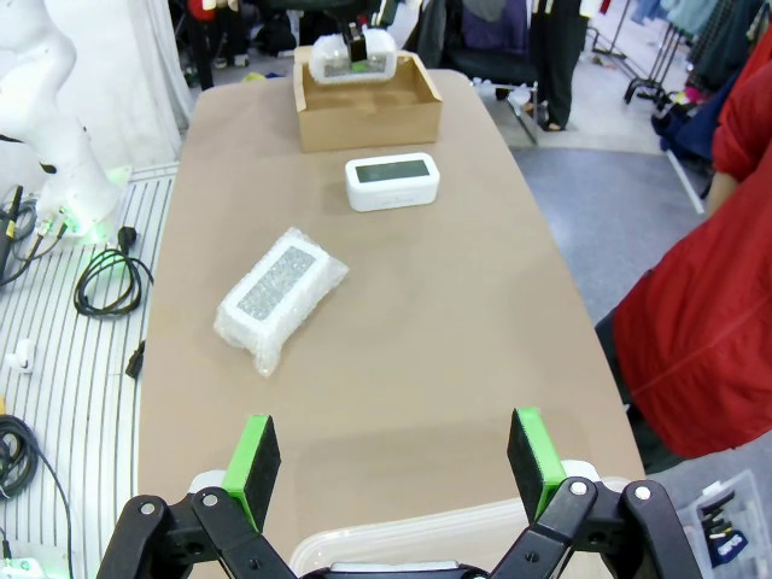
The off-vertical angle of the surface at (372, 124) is 1 deg.
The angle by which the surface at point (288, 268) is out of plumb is 88 deg.
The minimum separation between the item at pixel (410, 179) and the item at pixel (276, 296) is 10.6 centimetres.
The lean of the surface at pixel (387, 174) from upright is 90 deg.
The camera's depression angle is 56 deg.
